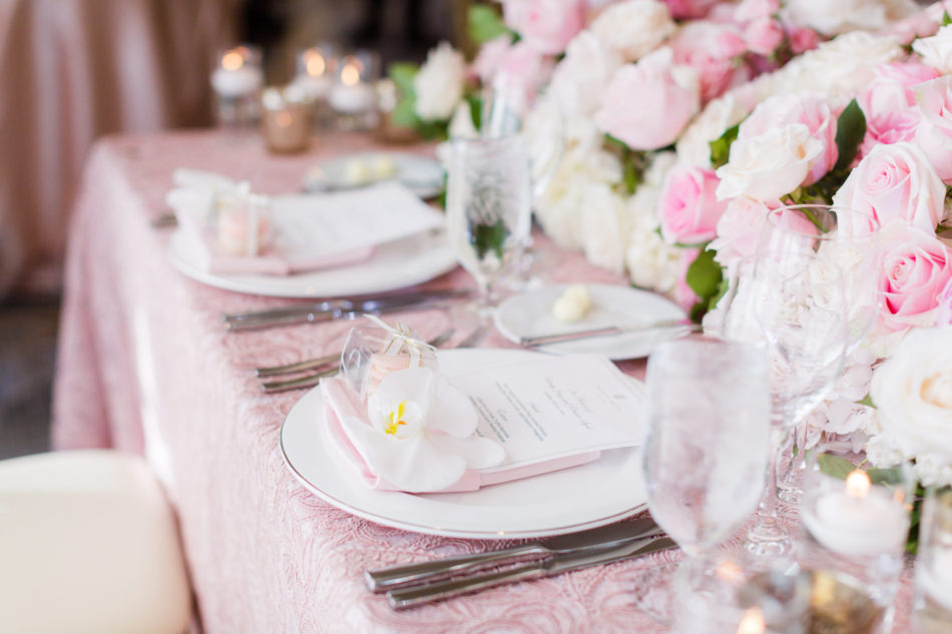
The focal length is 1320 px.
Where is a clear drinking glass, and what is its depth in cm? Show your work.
Pixel: (830, 254)
Edge pixels: (798, 501), (836, 206)
Size in pixels = sqrt((836 - 798)**2 + (501 - 206)**2) = 297 px
True size ~ 20.8 cm
Distance from the camera = focal length * true size / size in pixels = 1320 * 20.8 / 297 = 92.4 cm
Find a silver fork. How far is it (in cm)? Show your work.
Pixel: (332, 370)
Edge pixels: (262, 388), (470, 336)
Size in pixels = sqrt((470 - 262)**2 + (388 - 336)**2) = 214 px
True size ~ 18.5 cm
Distance from the camera = focal length * true size / size in pixels = 1320 * 18.5 / 214 = 114.1 cm
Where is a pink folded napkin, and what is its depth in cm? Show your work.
Pixel: (357, 453)
Edge pixels: (325, 421), (595, 459)
Size in pixels = sqrt((595 - 325)**2 + (459 - 421)**2) = 273 px
True size ~ 19.8 cm
Distance from the camera = focal length * true size / size in pixels = 1320 * 19.8 / 273 = 95.7 cm
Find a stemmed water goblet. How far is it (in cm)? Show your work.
Pixel: (705, 451)
Edge pixels: (689, 627), (711, 341)
Size in pixels = sqrt((711 - 689)**2 + (627 - 341)**2) = 287 px
True size ~ 17.1 cm
Distance from the camera = focal length * true size / size in pixels = 1320 * 17.1 / 287 = 78.6 cm
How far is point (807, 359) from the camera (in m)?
0.896
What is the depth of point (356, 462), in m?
0.935
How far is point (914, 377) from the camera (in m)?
0.840
